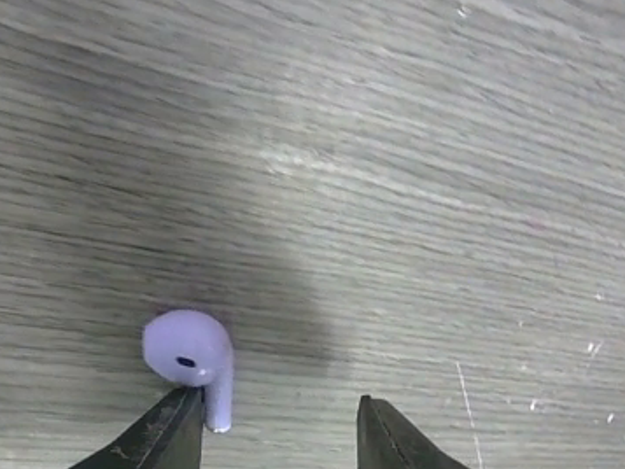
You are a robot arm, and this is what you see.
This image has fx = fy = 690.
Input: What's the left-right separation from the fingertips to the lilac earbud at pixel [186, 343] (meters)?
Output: left: 0.018 meters
